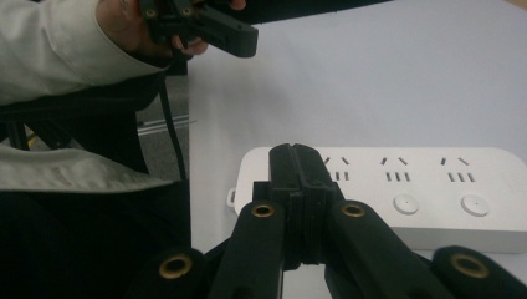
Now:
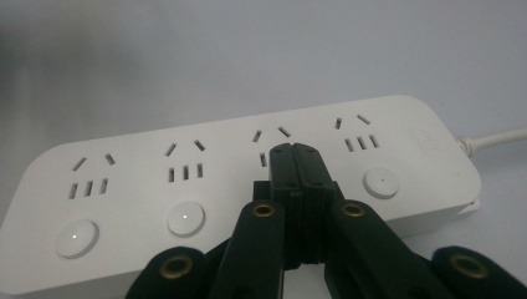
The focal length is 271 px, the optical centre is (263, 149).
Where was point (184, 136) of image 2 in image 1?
[334, 153]
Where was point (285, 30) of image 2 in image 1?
[396, 85]
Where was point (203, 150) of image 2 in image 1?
[347, 164]
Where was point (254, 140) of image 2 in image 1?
[381, 163]
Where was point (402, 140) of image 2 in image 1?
[494, 180]
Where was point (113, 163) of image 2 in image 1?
hidden
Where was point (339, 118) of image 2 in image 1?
[444, 158]
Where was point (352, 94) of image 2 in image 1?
[452, 142]
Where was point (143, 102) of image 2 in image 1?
[291, 127]
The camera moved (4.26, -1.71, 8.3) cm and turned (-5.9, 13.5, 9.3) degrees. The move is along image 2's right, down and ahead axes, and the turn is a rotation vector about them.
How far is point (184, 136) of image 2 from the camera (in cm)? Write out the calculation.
Match in image 1: (334, 153)
Lens distortion: small
With the camera's turn undone = (334, 153) rotated by (5.9, -13.5, -9.3) degrees = (266, 119)
Shift in x = 266 − 184 = 82 px
Pixels from centre = 266 − 263 = 3 px
Depth = (focal length × move right − pixels from centre × move ahead) ÷ shift = (271 × 4.26 − 3 × 8.3) ÷ 82 = (1154.46 − 24.9) ÷ 82 = 1129.56 ÷ 82 = 13.8 cm
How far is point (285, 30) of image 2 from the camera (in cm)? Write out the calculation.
Match in image 1: (396, 85)
Lens distortion: small
With the camera's turn undone = (396, 85) rotated by (5.9, -13.5, -9.3) degrees = (314, 46)
Shift in x = 314 − 285 = 29 px
Pixels from centre = 314 − 263 = 51 px
Depth = (focal length × move right − pixels from centre × move ahead) ÷ shift = (271 × 4.26 − 51 × 8.3) ÷ 29 = (1154.46 − 423.3) ÷ 29 = 731.16 ÷ 29 = 25.2 cm
